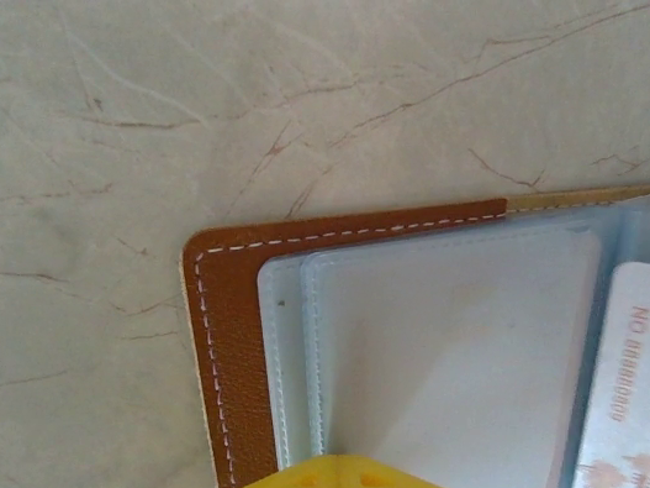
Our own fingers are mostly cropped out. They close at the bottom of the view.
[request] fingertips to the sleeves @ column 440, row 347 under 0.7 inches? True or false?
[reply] False
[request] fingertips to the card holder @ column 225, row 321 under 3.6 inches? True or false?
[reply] True
